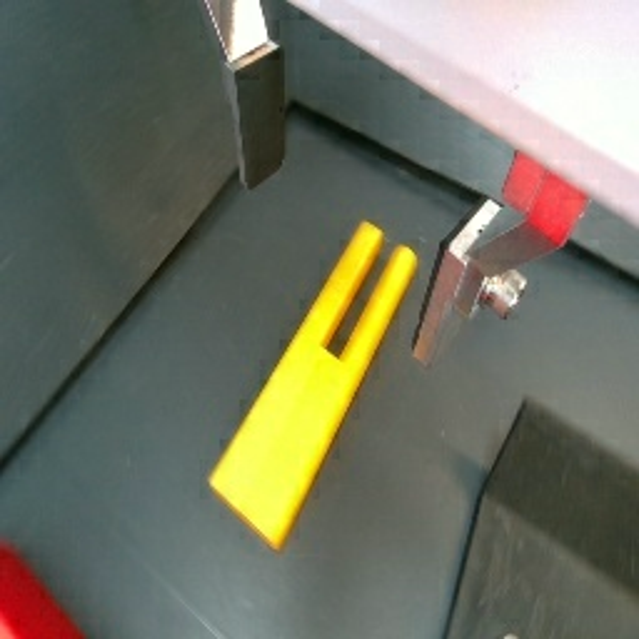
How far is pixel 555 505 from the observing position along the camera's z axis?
176mm

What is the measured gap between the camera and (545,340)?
0.766ft

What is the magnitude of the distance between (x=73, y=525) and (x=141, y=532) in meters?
0.032

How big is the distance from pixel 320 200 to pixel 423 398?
0.414 feet

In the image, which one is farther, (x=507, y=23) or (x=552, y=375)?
(x=552, y=375)

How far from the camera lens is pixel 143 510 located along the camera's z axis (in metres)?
0.187

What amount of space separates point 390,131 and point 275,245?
0.109m

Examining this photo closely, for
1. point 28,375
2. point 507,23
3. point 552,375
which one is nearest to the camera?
point 507,23

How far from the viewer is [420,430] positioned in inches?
8.17

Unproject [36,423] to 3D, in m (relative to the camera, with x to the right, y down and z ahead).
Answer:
(-0.145, 0.040, 0.203)

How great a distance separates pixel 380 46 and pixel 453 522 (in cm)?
16.8

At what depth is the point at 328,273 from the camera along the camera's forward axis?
250 millimetres

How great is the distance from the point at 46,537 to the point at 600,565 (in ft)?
0.831

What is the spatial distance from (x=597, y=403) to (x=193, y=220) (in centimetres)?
25.4

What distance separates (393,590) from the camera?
0.576 feet

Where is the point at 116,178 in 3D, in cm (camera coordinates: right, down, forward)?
(-11.3, -6.2, 22.3)

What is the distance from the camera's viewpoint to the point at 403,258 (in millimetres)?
237

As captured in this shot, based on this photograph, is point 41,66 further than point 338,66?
No

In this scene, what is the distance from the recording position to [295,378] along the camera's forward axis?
202 mm

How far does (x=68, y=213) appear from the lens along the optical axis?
0.679 ft

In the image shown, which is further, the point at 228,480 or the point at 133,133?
the point at 133,133

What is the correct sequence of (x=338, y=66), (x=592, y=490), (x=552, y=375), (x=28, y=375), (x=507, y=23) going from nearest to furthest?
(x=507, y=23) < (x=592, y=490) < (x=28, y=375) < (x=552, y=375) < (x=338, y=66)

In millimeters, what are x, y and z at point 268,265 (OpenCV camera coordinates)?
(-28, -27, 251)
